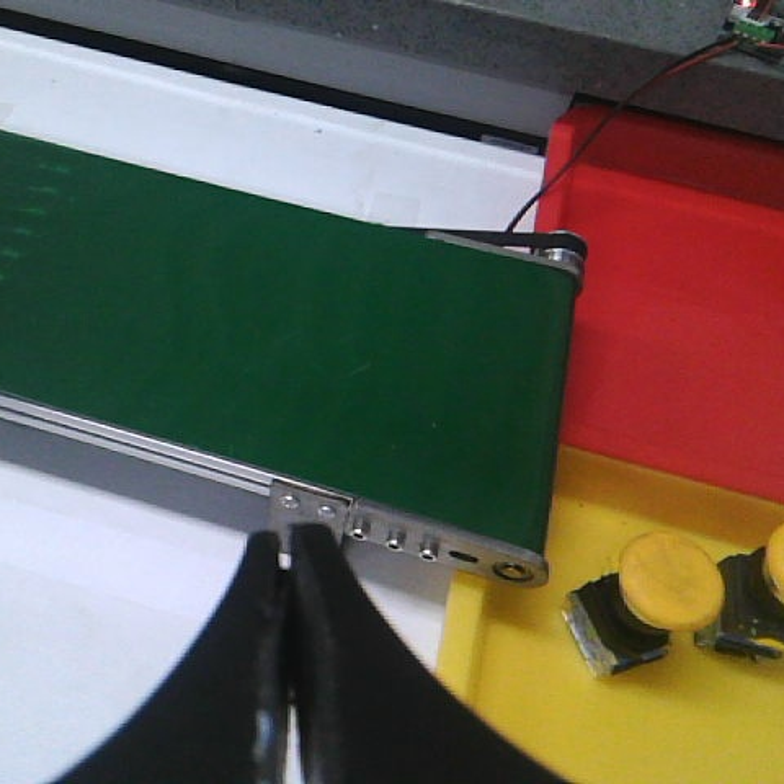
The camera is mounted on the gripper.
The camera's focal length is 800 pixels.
In this shot, which object is closer to the gripper's fingertips, the yellow button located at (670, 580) or the red tray located at (688, 383)?
the yellow button
which direction does the yellow tray located at (699, 714) have to move sideways to be centered in the pic?
left
Which direction in the image, down or up, should the yellow tray located at (699, 714) be moved toward the red tray located at (688, 383)?
up
